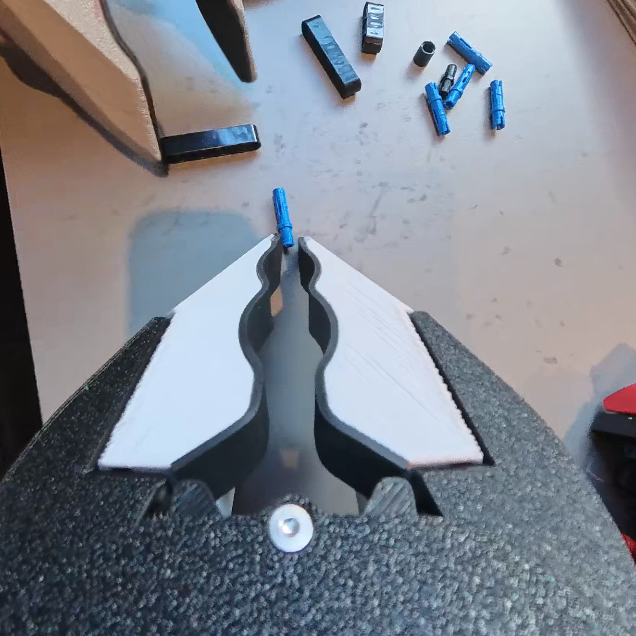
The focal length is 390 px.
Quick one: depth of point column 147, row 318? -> 0.140 meters
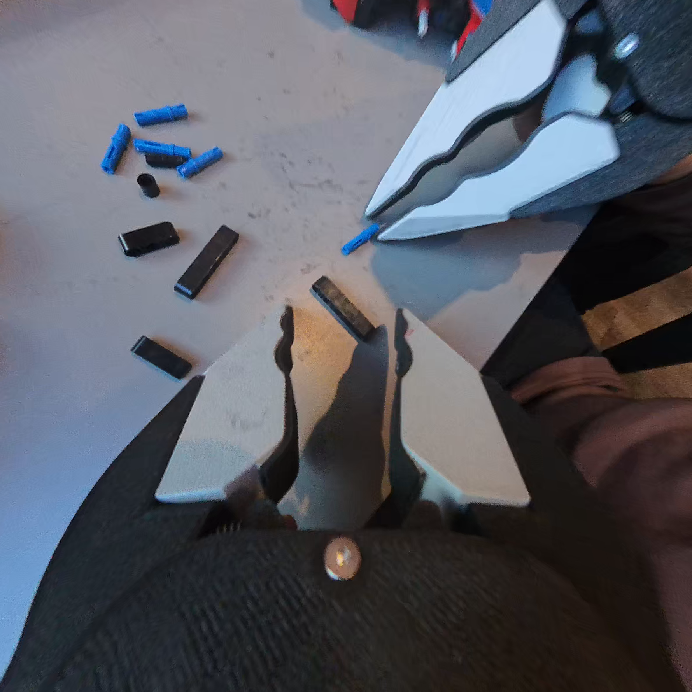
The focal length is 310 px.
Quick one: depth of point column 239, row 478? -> 0.066 meters
